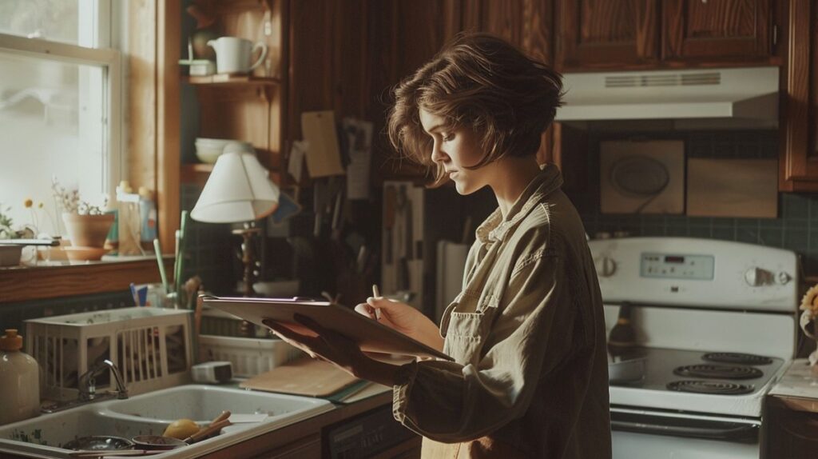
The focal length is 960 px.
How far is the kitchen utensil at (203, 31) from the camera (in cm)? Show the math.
Edge pixels: (197, 4), (201, 59)
Actual span ≈ 15.9 cm
Span in the image = √((201 - 197)² + (59 - 4)²) = 55 px
Depth = focal length × actual span / span in the image = 960 × 15.9 / 55 = 277.5 cm
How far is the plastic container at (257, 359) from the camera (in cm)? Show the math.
Edge pixels: (200, 350), (303, 354)
Actual span ≈ 27.5 cm
Span in the image = √((303 - 200)² + (354 - 350)²) = 103 px
Depth = focal length × actual span / span in the image = 960 × 27.5 / 103 = 256.3 cm
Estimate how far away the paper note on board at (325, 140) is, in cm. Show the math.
Edge pixels: (316, 111), (326, 176)
Actual span ≈ 21.1 cm
Span in the image = √((326 - 316)² + (176 - 111)²) = 66 px
Depth = focal length × actual span / span in the image = 960 × 21.1 / 66 = 306.9 cm
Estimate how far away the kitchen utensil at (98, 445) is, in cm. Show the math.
Edge pixels: (63, 445), (133, 445)
Actual span ≈ 14.2 cm
Span in the image = 133 - 63 = 70 px
Depth = focal length × actual span / span in the image = 960 × 14.2 / 70 = 194.7 cm
